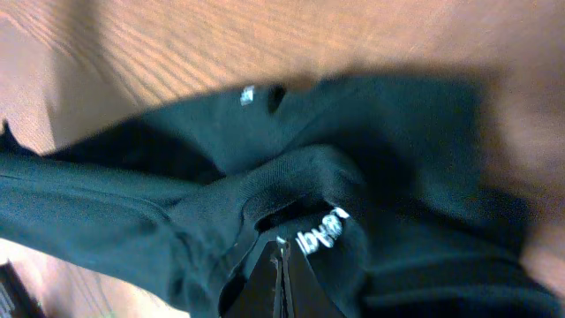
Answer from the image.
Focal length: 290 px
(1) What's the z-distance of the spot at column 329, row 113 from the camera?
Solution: The camera is 187 mm from the spot at column 329, row 113.
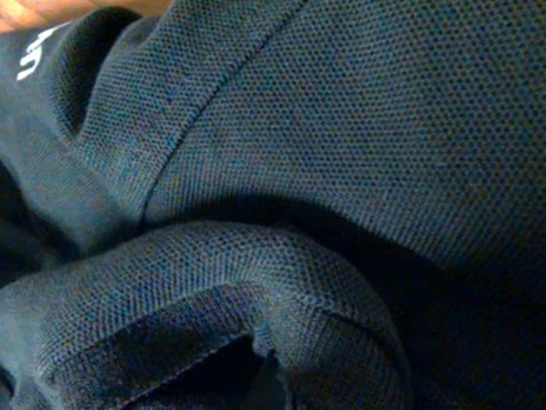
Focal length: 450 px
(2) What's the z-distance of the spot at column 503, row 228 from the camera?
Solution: The camera is 67 mm from the spot at column 503, row 228.
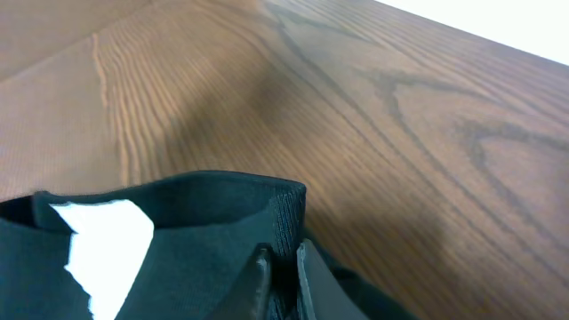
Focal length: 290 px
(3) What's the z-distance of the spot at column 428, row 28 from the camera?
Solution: The camera is 295 mm from the spot at column 428, row 28.
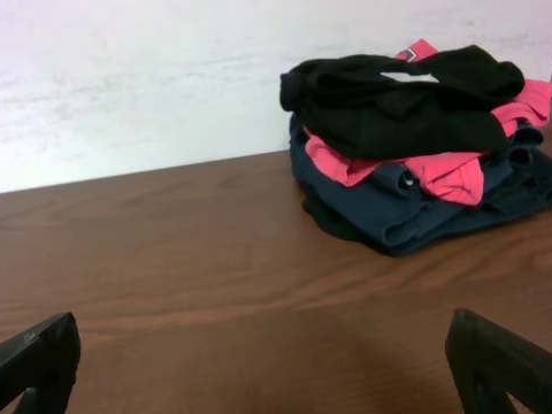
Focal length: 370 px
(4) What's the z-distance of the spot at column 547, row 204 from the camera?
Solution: The camera is 393 mm from the spot at column 547, row 204.
